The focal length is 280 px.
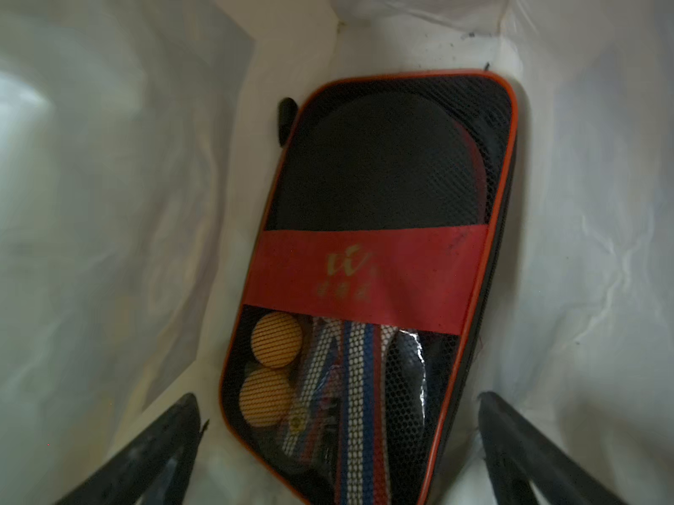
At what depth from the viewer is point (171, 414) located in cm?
8.6

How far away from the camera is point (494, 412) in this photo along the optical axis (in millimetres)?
83

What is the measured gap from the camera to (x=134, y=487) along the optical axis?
6.9cm

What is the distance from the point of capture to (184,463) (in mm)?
89

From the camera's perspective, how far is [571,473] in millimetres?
59

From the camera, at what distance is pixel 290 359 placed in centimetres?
23.0
